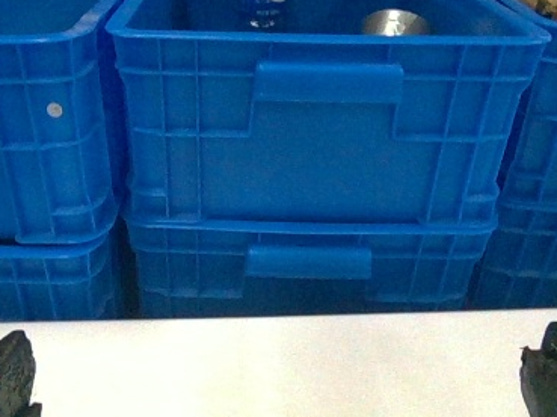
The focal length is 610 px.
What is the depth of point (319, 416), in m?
0.397
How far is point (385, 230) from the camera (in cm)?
49.4
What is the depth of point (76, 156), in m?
0.432
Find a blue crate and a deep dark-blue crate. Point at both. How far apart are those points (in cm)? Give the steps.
Blue crate: pixel (316, 121), depth ≈ 45.1 cm
Deep dark-blue crate: pixel (209, 268), depth ≈ 52.3 cm
Gap across the image ≈ 14.2 cm
Depth gap = 52.3 − 45.1 = 7.2 cm
Straight-line distance = √(gap across the image² + depth gap²) = √(14.2² + 7.2²) = 15.9 cm
